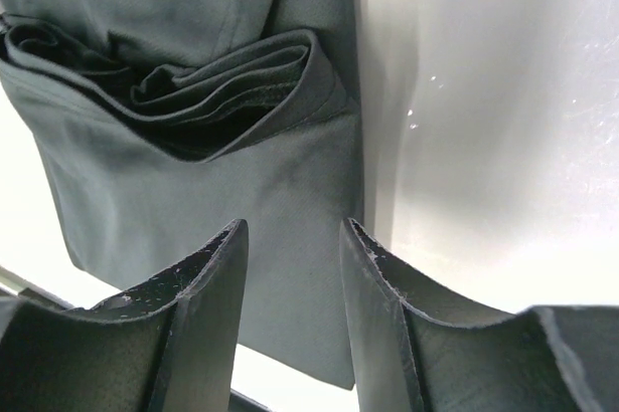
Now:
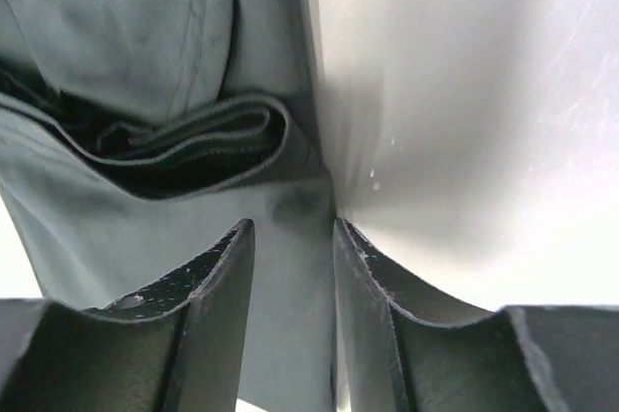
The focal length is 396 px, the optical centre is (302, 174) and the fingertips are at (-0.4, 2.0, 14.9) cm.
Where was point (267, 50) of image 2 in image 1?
out of view
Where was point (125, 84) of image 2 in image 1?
[171, 24]
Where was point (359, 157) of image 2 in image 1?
[396, 97]
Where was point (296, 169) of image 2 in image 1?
[325, 105]
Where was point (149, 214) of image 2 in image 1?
[182, 168]
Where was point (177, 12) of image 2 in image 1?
out of view
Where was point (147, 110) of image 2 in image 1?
[189, 47]
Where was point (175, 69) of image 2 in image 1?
[221, 6]
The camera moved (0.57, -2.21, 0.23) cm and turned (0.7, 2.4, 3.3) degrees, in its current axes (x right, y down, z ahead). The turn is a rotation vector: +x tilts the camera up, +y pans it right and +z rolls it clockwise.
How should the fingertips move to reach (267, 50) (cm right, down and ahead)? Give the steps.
Match in image 1: out of view, so can't triangulate
Estimated depth ≈ 13.2 cm
Right of the camera = (x - centre x) · depth / focal length = (267 - 302) · 13.2 / 396 = -1.2 cm
Down from the camera = (y - centre y) · depth / focal length = (50 - 174) · 13.2 / 396 = -4.1 cm
From the fingertips = (right, down, depth) - fingertips = (-1.2, -4.1, 13.2) - (-0.4, 2.0, 14.9) = (-0.8, -6.1, -1.7) cm
Between the fingers? no
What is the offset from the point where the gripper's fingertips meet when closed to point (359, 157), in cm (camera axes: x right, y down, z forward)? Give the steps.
Match in image 1: (396, 97)
Lens distortion: small
With the camera's turn undone = (396, 97) rotated by (-0.7, -2.4, -3.3) degrees = (374, 98)
Parallax in y = 98 - 157 = -59 px
Pixels from centre = 98 - 174 = -76 px
Depth = (focal length · move down - pixels from centre · move ahead) / parallax = (396 · (-2.21) - (-76) · 0.23) / (-59) = (-875.16 - (-17.48)) / (-59) = -857.68 / (-59) = 14.5 cm
Right of the camera = (x - centre x) · depth / focal length = (359 - 302) · 14.5 / 396 = 2.1 cm
Down from the camera = (y - centre y) · depth / focal length = (157 - 174) · 14.5 / 396 = -0.6 cm
From the fingertips = (right, down, depth) - fingertips = (2.1, -0.6, 14.5) - (-0.4, 2.0, 14.9) = (2.5, -2.6, -0.4) cm
Between the fingers? no
